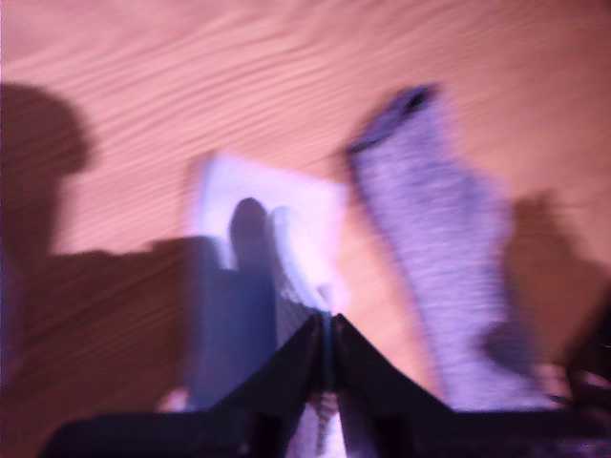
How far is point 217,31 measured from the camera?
189mm

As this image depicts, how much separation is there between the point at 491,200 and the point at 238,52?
0.167m

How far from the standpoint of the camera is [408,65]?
26.9cm

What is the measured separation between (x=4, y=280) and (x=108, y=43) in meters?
0.091

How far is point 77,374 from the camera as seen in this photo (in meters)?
0.141

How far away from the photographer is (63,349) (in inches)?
5.49

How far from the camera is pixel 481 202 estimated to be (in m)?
0.260

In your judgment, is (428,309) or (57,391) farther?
(428,309)

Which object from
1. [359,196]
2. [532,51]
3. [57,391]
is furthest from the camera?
[532,51]

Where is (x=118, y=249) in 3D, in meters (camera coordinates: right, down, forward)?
(-0.068, 0.005, 0.153)

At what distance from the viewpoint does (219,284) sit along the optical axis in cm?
17.2

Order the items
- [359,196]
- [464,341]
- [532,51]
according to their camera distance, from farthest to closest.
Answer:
[532,51]
[464,341]
[359,196]

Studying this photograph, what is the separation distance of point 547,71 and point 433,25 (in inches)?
6.47

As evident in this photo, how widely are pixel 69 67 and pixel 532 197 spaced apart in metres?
0.325

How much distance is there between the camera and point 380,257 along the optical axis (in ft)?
0.763

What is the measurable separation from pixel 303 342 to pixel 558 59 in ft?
1.399

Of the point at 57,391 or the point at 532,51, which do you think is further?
the point at 532,51

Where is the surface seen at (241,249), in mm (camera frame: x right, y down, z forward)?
(-30, 6, 179)

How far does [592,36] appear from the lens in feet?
1.554

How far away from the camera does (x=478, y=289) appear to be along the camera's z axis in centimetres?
26.6

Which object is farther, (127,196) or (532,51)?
(532,51)

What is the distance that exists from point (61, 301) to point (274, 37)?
14.9cm

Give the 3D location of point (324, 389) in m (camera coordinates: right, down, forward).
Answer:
(0.003, 0.041, 0.115)
